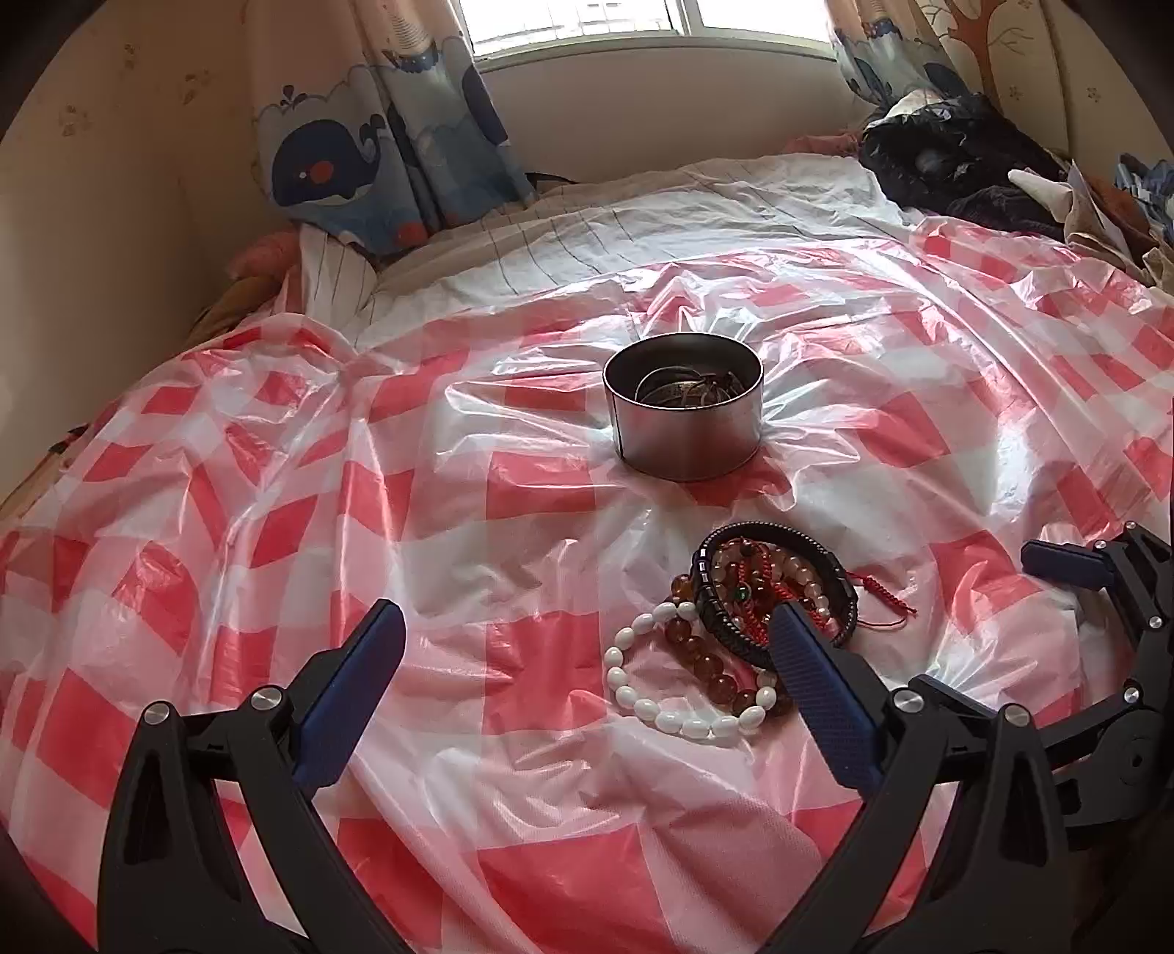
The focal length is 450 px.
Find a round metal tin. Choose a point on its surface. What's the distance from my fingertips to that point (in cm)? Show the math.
Where the fingertips would meet: pixel (582, 596), depth ≈ 13.1 cm
Round metal tin: pixel (684, 414), depth ≈ 23.1 cm
Ahead = object depth - fingertip depth = 23.1 - 13.1 = 10.0 cm
Right of the fingertips ≈ 5.3 cm
Down from the fingertips ≈ -6.8 cm
Distance = √(ahead² + right² + down²) = √(10.0² + 5.3² + (-6.8)²) = 13.2 cm
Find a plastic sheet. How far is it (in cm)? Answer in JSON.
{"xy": [513, 514], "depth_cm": 22.9}
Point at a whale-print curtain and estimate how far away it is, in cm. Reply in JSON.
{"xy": [381, 126], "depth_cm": 61.4}
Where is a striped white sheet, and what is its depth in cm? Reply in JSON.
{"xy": [623, 213], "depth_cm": 69.9}
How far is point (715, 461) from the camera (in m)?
0.248
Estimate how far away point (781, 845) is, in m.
0.086
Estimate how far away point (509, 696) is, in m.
0.169
